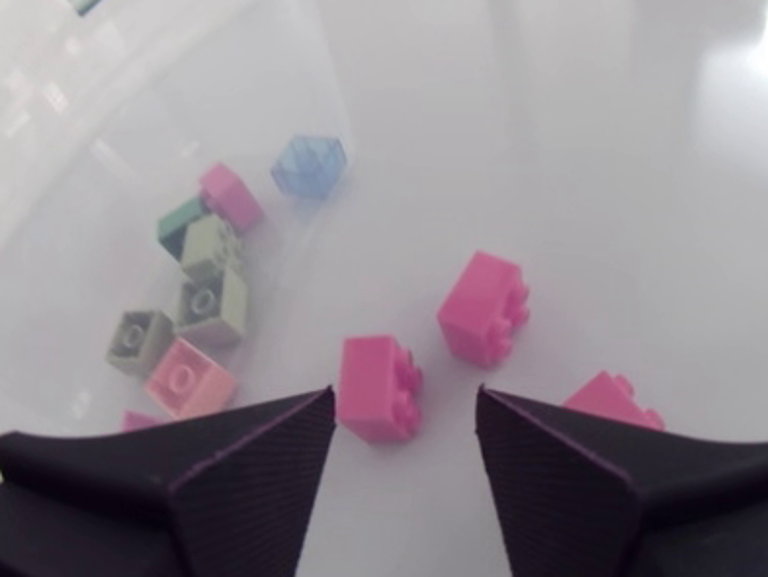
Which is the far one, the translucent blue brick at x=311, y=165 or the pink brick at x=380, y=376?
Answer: the translucent blue brick
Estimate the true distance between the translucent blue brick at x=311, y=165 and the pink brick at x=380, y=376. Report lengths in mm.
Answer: ~140 mm
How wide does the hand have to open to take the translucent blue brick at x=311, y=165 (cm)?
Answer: ~4.1 cm
